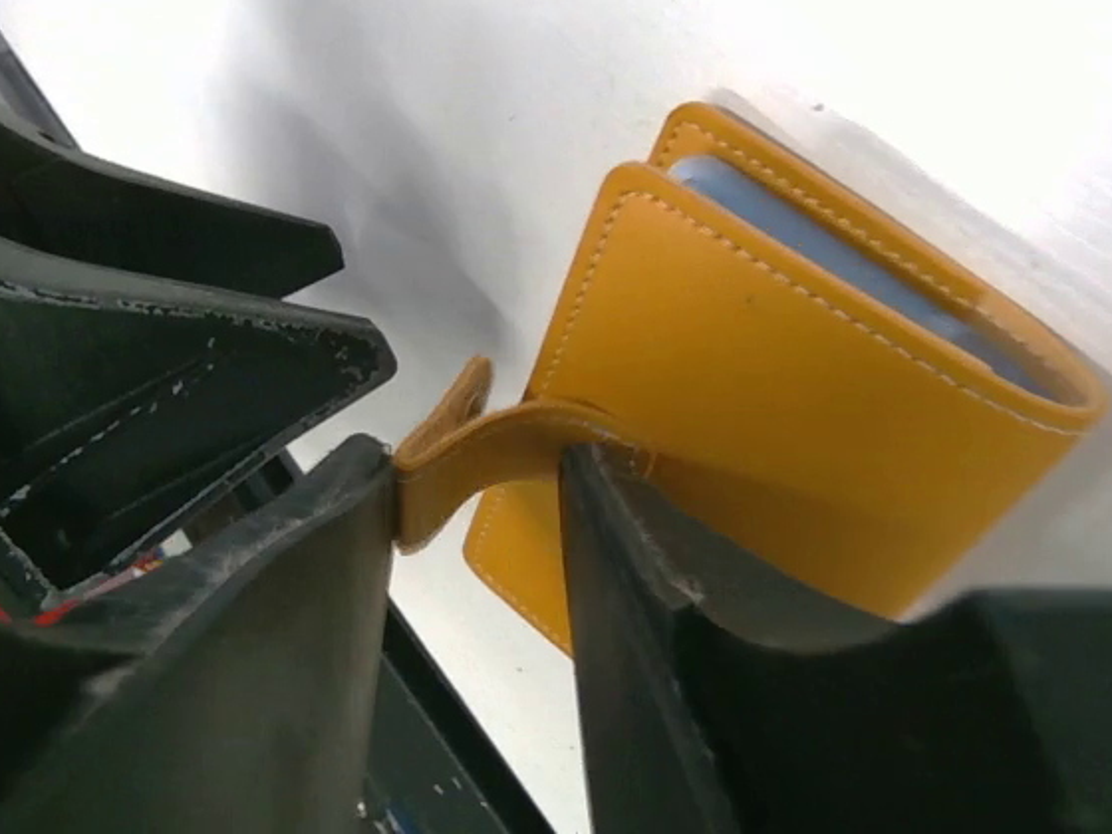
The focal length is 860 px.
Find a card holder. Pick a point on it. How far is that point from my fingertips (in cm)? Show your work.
Where the fingertips would meet: at (475, 459), depth ~ 14.9 cm
Card holder: at (838, 398), depth ~ 11.7 cm
Ahead = object depth - fingertip depth = 11.7 - 14.9 = -3.2 cm
Right of the fingertips ~ 5.0 cm
Down from the fingertips ~ -1.2 cm
Straight-line distance = sqrt(ahead**2 + right**2 + down**2) = sqrt((-3.2)**2 + 5.0**2 + (-1.2)**2) = 6.1 cm
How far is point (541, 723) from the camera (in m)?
0.239
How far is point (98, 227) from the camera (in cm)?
22.2
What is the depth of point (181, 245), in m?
0.231
